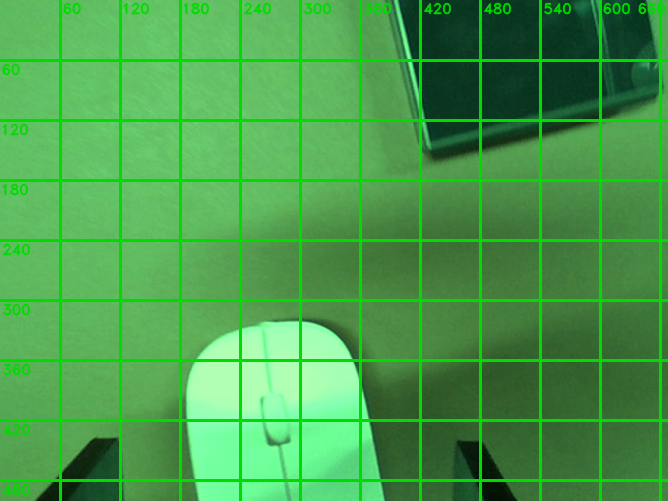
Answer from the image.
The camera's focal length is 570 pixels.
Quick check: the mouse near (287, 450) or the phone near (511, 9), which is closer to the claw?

the mouse

